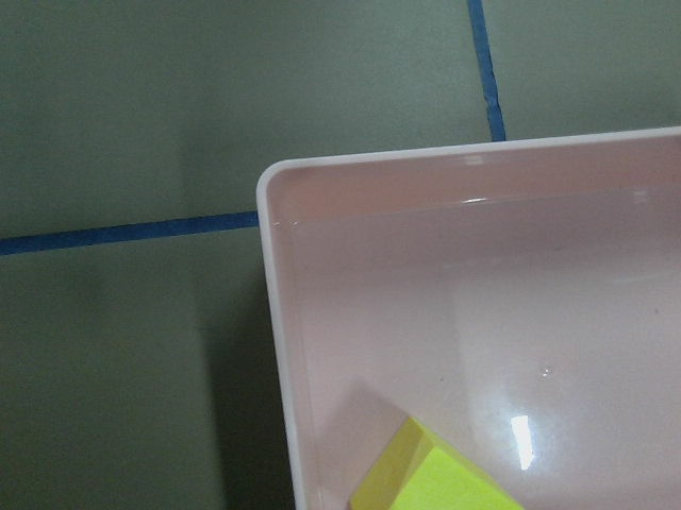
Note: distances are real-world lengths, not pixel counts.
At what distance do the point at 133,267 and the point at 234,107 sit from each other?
0.407ft

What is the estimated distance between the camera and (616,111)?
0.347 meters

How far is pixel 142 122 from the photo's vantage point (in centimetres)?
32.7

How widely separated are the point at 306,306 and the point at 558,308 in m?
0.165

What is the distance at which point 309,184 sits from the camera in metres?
0.258

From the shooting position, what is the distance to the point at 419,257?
1.064ft

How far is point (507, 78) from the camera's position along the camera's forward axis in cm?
34.6

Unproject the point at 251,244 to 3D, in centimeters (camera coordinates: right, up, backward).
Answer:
(-5.8, 0.8, -32.2)

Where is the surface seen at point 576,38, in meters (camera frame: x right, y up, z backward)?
(0.168, 0.157, -0.352)

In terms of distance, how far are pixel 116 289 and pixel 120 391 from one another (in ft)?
0.209

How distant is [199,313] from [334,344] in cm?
8.8

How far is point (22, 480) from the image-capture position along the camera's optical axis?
29.9cm

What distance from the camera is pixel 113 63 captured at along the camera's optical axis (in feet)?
1.084

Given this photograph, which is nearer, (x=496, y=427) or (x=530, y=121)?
(x=496, y=427)

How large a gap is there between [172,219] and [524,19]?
28.1 centimetres

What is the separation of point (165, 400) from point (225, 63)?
0.737 feet

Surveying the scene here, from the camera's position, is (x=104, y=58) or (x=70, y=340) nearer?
(x=70, y=340)

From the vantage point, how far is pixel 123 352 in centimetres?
31.1

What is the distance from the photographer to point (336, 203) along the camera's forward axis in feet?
0.972

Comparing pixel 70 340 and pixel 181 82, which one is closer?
pixel 70 340

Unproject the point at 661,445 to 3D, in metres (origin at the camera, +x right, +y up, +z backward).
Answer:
(0.207, -0.122, -0.319)
